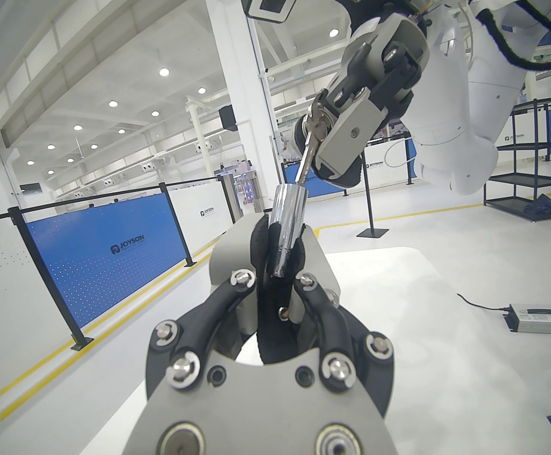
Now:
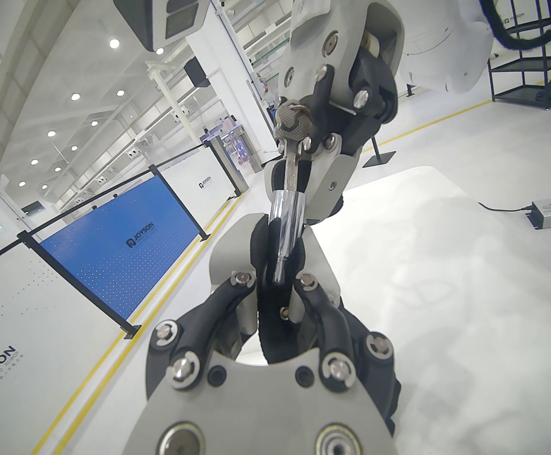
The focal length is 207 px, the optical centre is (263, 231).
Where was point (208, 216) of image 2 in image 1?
[200, 245]
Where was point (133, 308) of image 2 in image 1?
[92, 318]
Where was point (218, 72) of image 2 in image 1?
[247, 122]
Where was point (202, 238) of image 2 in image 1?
[187, 264]
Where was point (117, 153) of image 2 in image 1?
[133, 163]
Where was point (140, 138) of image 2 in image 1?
[159, 156]
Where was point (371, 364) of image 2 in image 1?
on the gripper
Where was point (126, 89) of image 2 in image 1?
[161, 112]
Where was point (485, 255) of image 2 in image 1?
[457, 340]
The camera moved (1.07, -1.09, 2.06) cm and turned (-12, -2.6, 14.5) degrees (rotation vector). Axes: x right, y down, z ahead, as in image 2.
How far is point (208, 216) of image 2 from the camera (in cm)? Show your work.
Match in image 1: (200, 245)
Lens distortion: small
With the camera's turn undone = (200, 245) rotated by (12, 2.6, -14.5) degrees = (210, 216)
Parallax in x = 210 - 208 = 2 px, too small to triangulate
Depth ≈ 327.7 cm
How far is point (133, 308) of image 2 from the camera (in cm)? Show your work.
Match in image 1: (92, 318)
Lens distortion: too large to triangulate
Depth ≈ 192.4 cm
